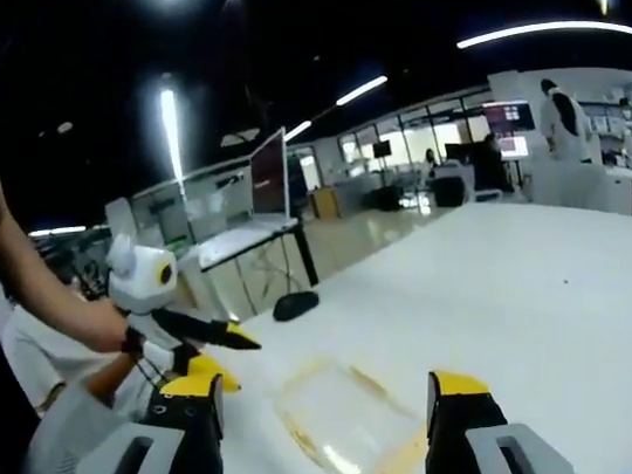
Query: camera to the monitor near (268, 171) distance pls
[cm] Tell me briefly.
Result: About 72cm from the camera.
Query: How far away from the viewer does the spot at (363, 156) sit? [cm] Tell me briefly.
Result: 498cm from the camera.
Query: The spot at (495, 121) — depth? [cm] Tell me briefly.
Result: The depth is 213cm.
Query: Depth of the spot at (372, 94) from the viewer? [cm] Tell me briefly.
Result: Roughly 459cm.
Query: For this image, determine the depth of the spot at (373, 153). [cm] Tell me briefly.
Result: About 450cm.
Query: Which object has the greater depth, the spot at (349, 152) or the spot at (290, 386)? Tell me briefly.
Result: The spot at (349, 152) lies farther out.
Query: How far do you reckon the monitor near (268, 171) is from the spot at (363, 156)? [cm] Tell me briefly.
Result: Around 466cm.
Query: The spot at (413, 146) is how far from the camera? [cm] Tell me briefly.
Result: The depth is 457cm.
